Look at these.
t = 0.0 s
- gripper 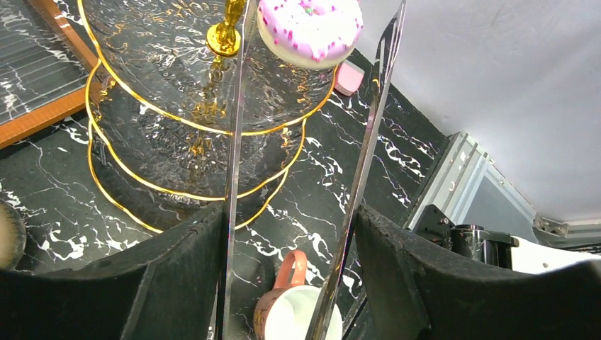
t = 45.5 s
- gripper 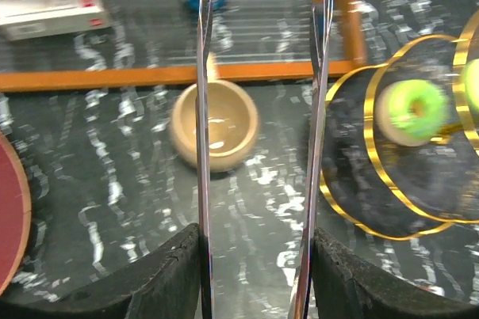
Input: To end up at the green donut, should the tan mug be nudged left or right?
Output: right
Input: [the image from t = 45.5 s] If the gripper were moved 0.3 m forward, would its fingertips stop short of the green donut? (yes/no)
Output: no
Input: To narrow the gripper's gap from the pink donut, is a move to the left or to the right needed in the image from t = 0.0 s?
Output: right
